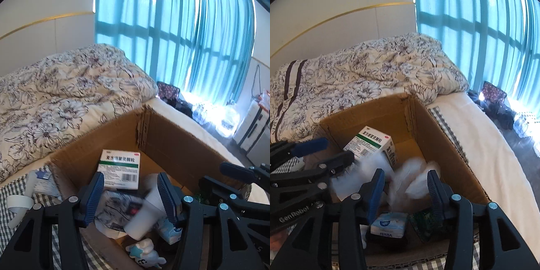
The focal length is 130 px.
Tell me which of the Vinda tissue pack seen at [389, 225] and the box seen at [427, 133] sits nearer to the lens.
The Vinda tissue pack
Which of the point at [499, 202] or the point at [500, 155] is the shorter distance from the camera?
The point at [499, 202]
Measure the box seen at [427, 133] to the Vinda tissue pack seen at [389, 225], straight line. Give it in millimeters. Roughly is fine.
175 millimeters
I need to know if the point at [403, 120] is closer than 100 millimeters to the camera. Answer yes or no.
No
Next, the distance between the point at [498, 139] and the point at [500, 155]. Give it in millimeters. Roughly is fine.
59 millimeters
